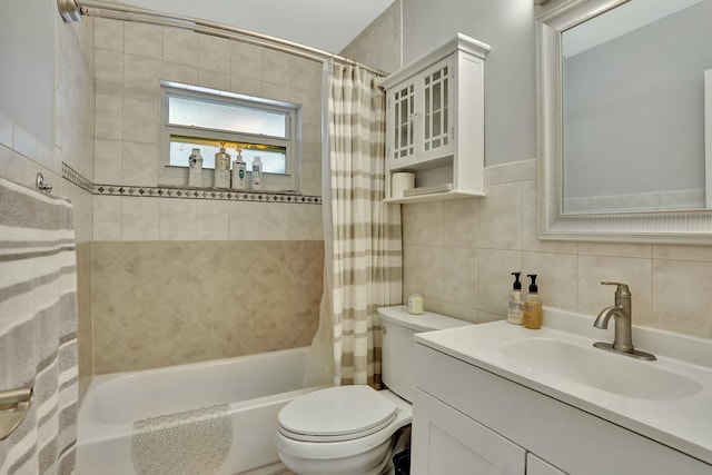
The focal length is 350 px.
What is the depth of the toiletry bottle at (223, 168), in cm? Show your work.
Edges: (222, 143), (222, 188)
Real span ≈ 28.1 cm
Span in pixels = 188 - 143 = 45 px
Depth = focal length · real span / span in pixels = 350 · 28.1 / 45 = 218.6 cm
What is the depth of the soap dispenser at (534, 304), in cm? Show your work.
Edges: (532, 273), (532, 329)
Real span ≈ 19.0 cm
Span in pixels = 329 - 273 = 56 px
Depth = focal length · real span / span in pixels = 350 · 19.0 / 56 = 118.8 cm
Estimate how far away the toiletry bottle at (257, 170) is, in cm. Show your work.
Edges: (257, 155), (256, 190)
Real span ≈ 22.2 cm
Span in pixels = √((257 - 256)² + (190 - 155)²) = 35 px
Depth = focal length · real span / span in pixels = 350 · 22.2 / 35 = 222.0 cm
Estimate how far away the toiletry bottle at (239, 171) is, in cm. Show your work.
Edges: (239, 148), (238, 189)
Real span ≈ 25.8 cm
Span in pixels = √((239 - 238)² + (189 - 148)²) = 41 px
Depth = focal length · real span / span in pixels = 350 · 25.8 / 41 = 220.2 cm
